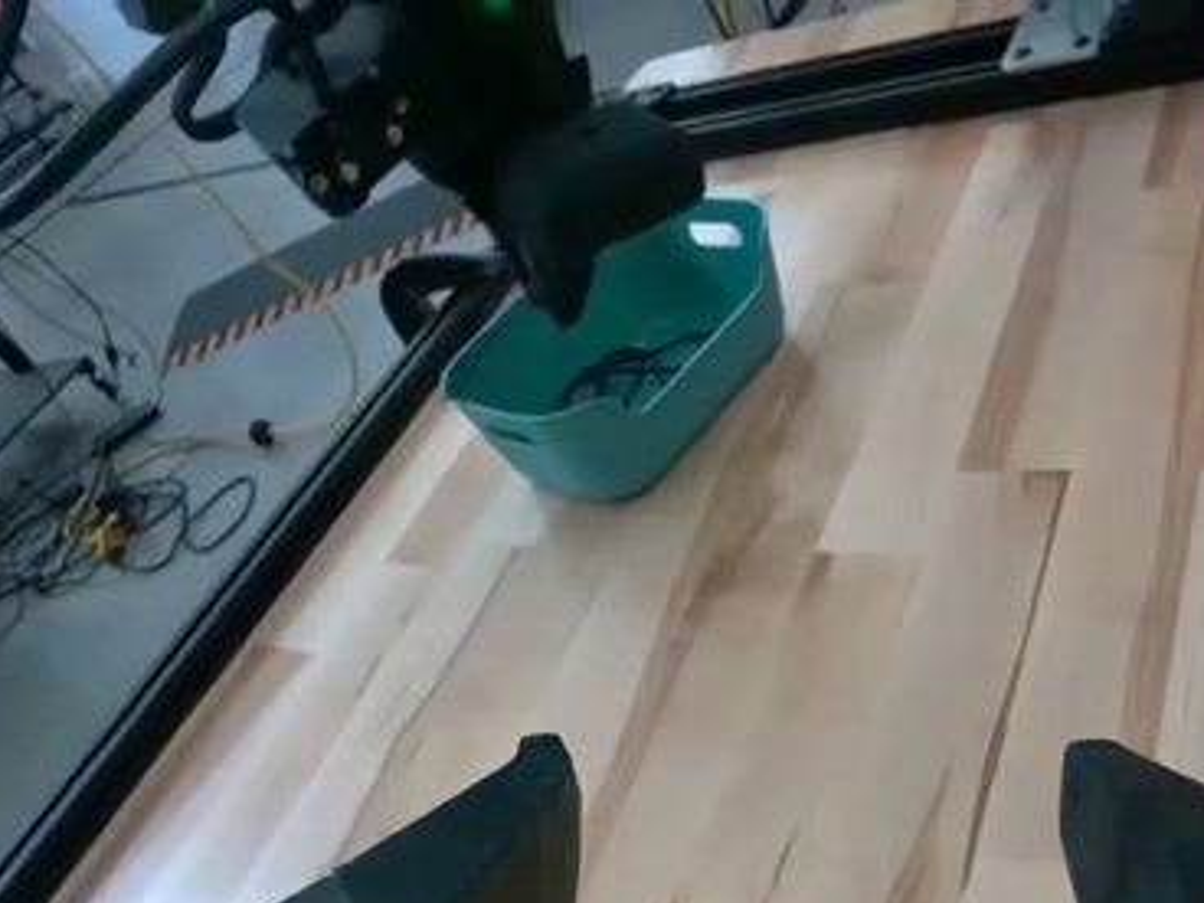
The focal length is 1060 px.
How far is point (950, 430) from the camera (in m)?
0.421
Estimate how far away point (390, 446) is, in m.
0.568
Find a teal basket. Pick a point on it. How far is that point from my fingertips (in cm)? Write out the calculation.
Where the fingertips would meet: pixel (827, 784), depth ~ 11.0 cm
Teal basket: pixel (688, 279), depth ~ 53.3 cm
Forward = object depth - fingertip depth = 53.3 - 11.0 = 42.3 cm
Right of the fingertips ~ -3.0 cm
Down from the fingertips ~ -17.9 cm
Total distance = sqrt(forward**2 + right**2 + down**2) = sqrt(42.3**2 + (-3.0)**2 + (-17.9)**2) = 46.0 cm
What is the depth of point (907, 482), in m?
0.410
